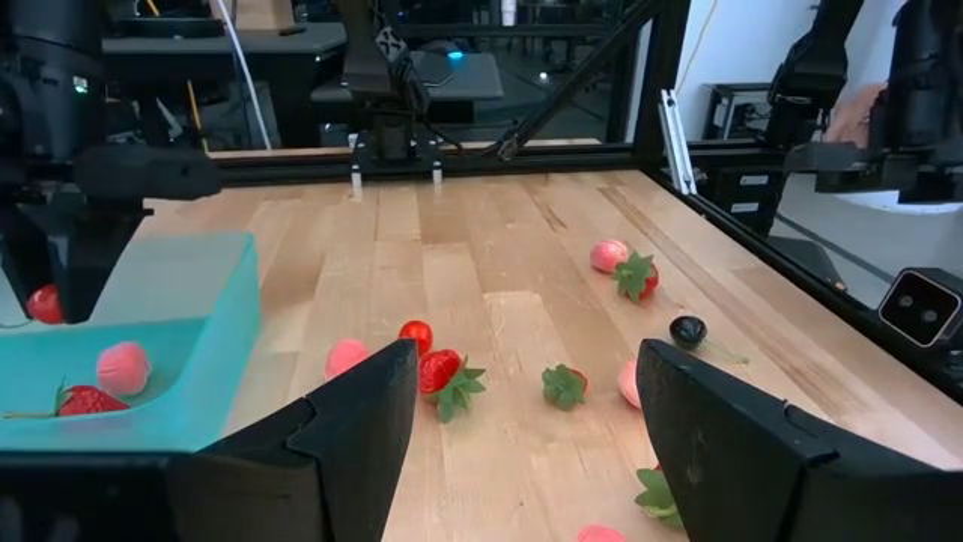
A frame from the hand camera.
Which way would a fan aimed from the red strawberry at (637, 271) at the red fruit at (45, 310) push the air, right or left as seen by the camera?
left
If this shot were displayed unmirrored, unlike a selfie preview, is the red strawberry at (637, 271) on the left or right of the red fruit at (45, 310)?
right
